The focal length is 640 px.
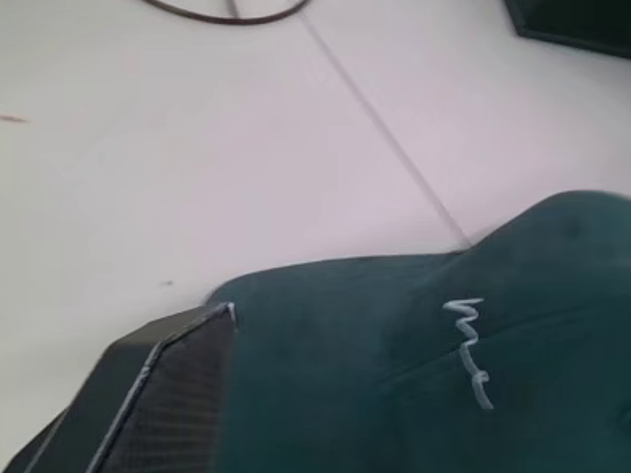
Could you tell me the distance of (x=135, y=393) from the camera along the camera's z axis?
69 millimetres

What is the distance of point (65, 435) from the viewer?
0.213 ft

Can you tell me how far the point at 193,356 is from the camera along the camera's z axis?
82 millimetres

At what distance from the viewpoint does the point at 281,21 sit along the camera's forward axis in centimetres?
42.9

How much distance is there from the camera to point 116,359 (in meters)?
0.076

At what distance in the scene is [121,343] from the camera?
0.266ft

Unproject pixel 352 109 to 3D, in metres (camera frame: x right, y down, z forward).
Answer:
(0.024, -0.079, 0.405)

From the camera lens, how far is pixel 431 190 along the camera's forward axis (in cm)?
38.8

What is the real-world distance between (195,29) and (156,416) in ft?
1.190

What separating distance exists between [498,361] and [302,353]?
0.080 meters

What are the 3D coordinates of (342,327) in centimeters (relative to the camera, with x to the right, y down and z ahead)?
(1.1, 3.7, 25.4)

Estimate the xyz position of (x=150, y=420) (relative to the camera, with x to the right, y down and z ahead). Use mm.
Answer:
(-18, 20, 69)

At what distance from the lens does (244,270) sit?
312 millimetres

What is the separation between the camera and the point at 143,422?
0.068m

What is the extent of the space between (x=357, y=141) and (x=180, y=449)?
328mm
